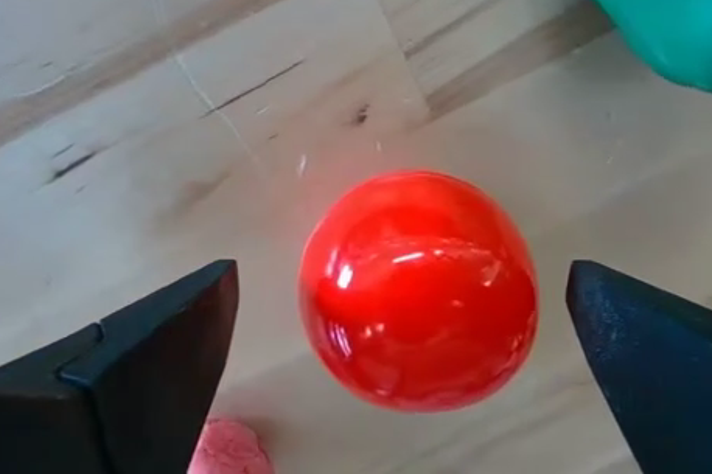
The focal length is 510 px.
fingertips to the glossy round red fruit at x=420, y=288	10 mm
